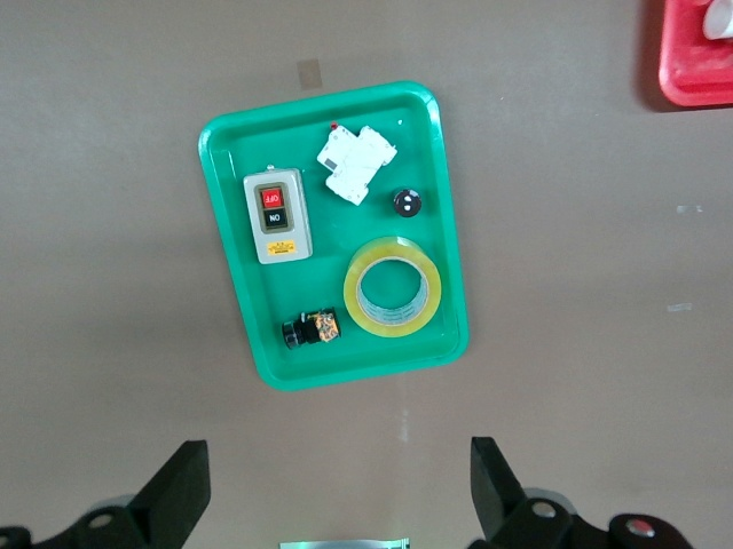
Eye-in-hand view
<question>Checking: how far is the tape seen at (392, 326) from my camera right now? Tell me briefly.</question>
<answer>Measured from the camera, the tape seen at (392, 326) is 51.7 centimetres away.</answer>
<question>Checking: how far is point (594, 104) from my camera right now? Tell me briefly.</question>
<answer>Measured from the camera, point (594, 104) is 49.7 centimetres away.</answer>
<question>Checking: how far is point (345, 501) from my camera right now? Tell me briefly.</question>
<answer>Measured from the camera, point (345, 501) is 63.6 centimetres away.</answer>
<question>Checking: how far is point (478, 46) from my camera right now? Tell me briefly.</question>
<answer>Measured from the camera, point (478, 46) is 47.9 centimetres away.</answer>
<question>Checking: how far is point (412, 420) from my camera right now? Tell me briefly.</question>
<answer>Measured from the camera, point (412, 420) is 60.2 centimetres away.</answer>
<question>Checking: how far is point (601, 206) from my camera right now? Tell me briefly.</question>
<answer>Measured from the camera, point (601, 206) is 52.8 centimetres away.</answer>
